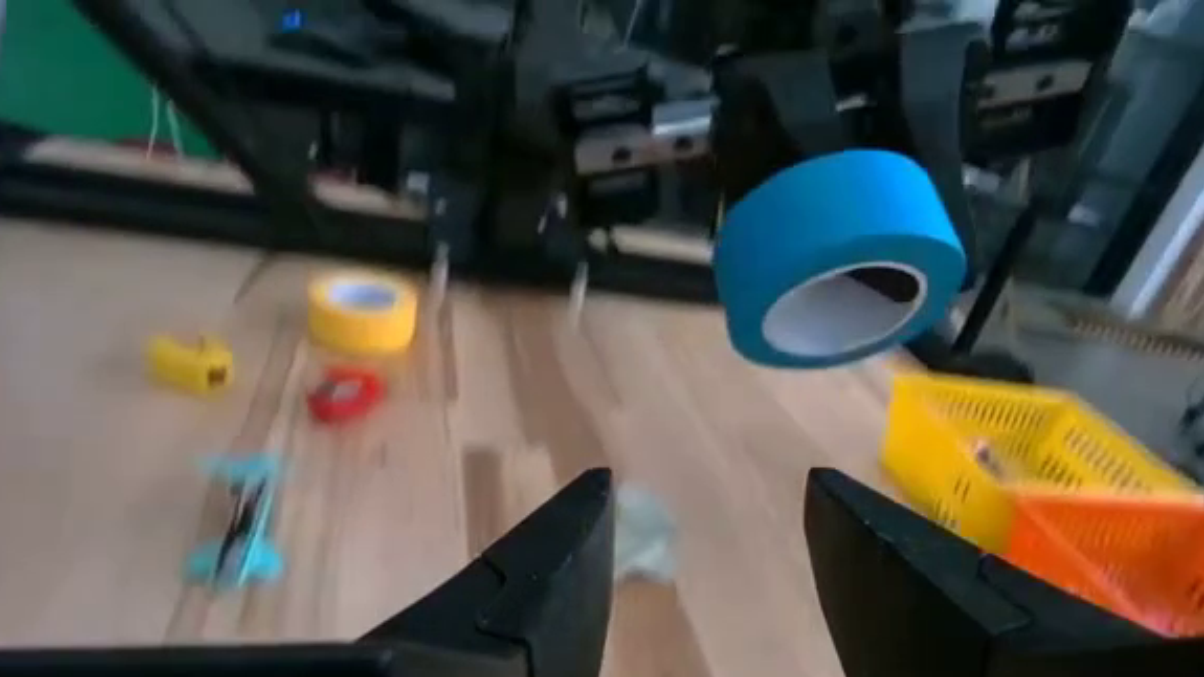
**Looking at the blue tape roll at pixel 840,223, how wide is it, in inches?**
2.2

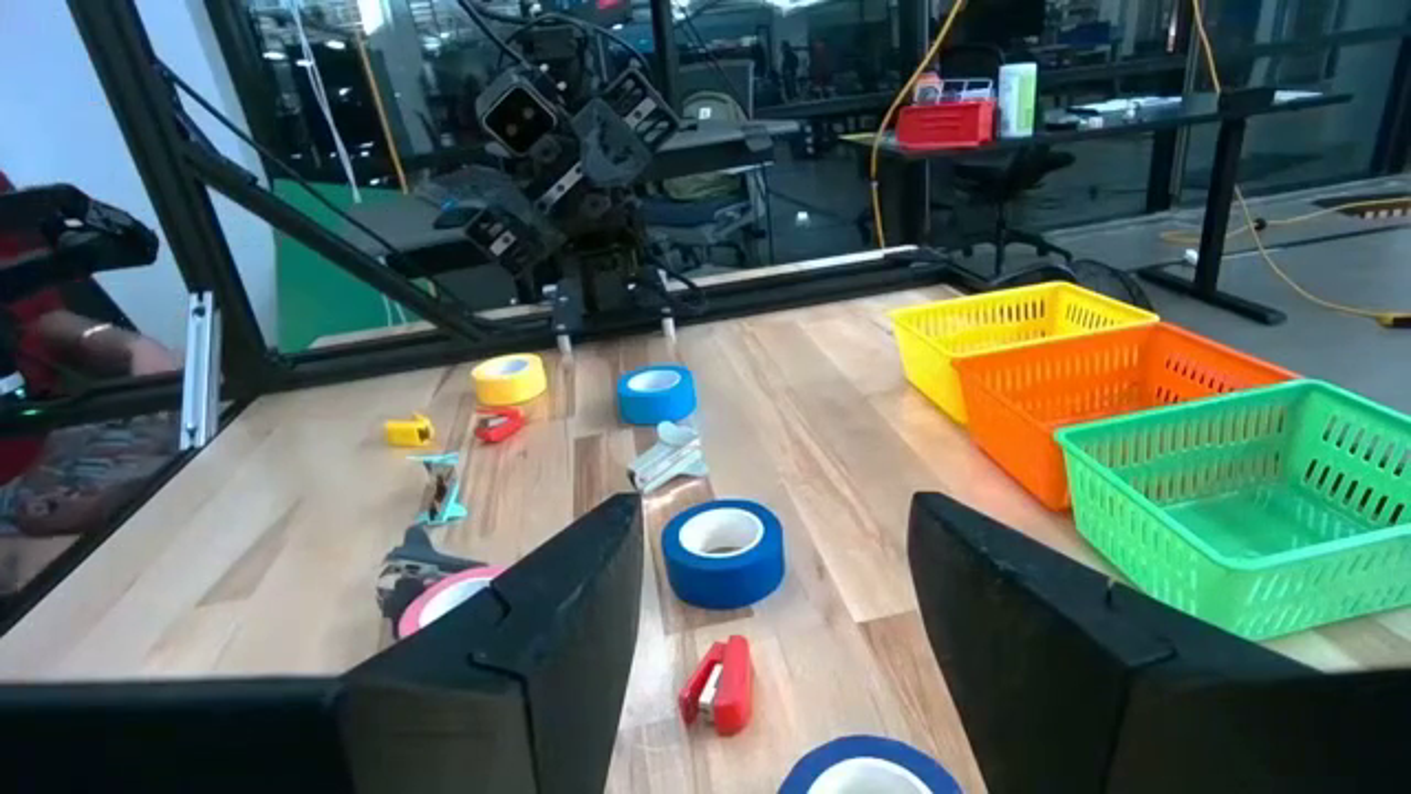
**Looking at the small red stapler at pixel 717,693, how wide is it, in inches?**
1.1

